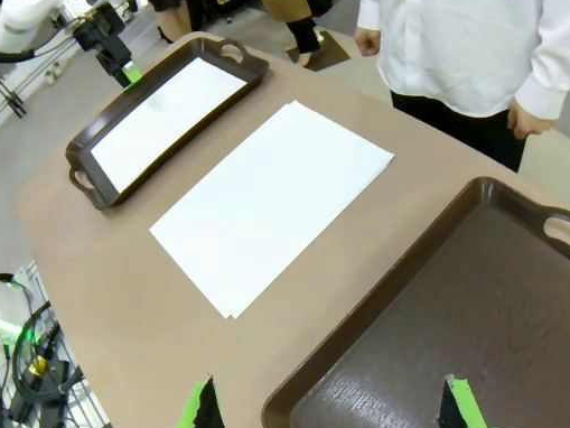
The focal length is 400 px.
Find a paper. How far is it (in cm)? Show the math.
Location: (267, 199)
Edges: (189, 277), (340, 126)
Size in the image = sqrt((340 - 189)^2 + (277 - 126)^2) = 214 px
Physical size ≈ 30.6 cm
Distance = focal length * physical size / size in the image = 400 * 30.6 / 214 = 57.2 cm
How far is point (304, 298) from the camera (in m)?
0.470
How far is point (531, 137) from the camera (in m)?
1.518
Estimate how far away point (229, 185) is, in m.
0.574
